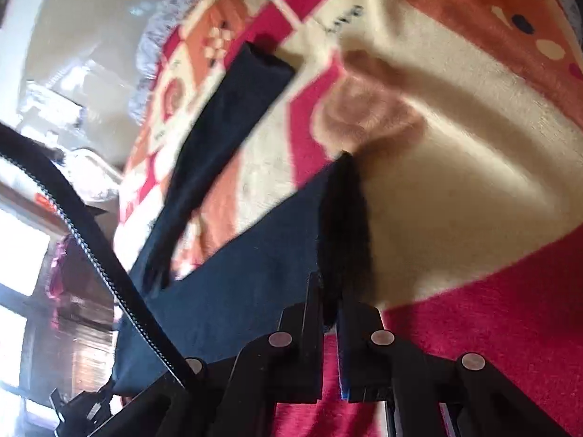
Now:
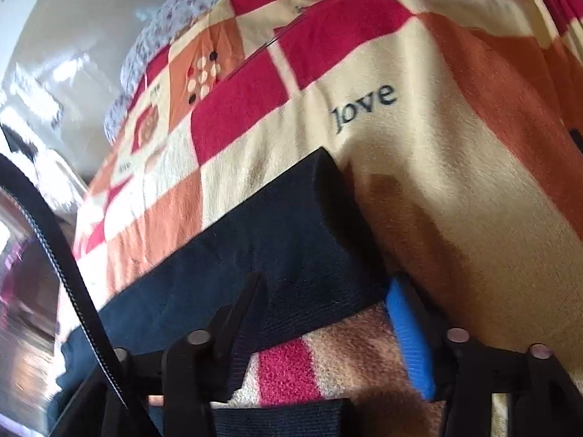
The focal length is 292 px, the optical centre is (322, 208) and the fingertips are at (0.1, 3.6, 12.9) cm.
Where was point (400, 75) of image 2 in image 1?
out of view
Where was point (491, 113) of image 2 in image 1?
[424, 5]
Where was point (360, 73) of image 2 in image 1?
[340, 2]
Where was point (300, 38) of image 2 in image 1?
out of view
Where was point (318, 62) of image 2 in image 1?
[312, 2]
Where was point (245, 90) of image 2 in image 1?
[259, 37]
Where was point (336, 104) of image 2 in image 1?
[328, 25]
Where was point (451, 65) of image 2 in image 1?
out of view
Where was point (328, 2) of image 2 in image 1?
out of view
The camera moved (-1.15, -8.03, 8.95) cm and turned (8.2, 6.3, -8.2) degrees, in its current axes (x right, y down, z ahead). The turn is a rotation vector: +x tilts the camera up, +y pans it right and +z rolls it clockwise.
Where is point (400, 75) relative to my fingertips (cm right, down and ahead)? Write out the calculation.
Match in image 1: out of view, so can't triangulate
Estimated depth ≈ 18.7 cm
Right of the camera ≈ 5.5 cm
Down from the camera ≈ -9.4 cm
From the fingertips = (right, down, depth) - fingertips = (5.5, -9.4, 18.7) - (0.1, 3.6, 12.9) = (5.4, -13.0, 5.8) cm
If I closed now, would that point be between the fingertips? no
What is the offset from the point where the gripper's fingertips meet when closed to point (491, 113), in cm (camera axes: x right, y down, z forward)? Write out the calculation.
Match in image 1: (424, 5)
Lens distortion: too large to triangulate
Estimated depth ≈ 14.4 cm
Right of the camera ≈ 9.9 cm
Down from the camera ≈ -5.5 cm
From the fingertips = (right, down, depth) - fingertips = (9.9, -5.5, 14.4) - (0.1, 3.6, 12.9) = (9.8, -9.1, 1.5) cm
If I closed now, would that point be between the fingertips? no
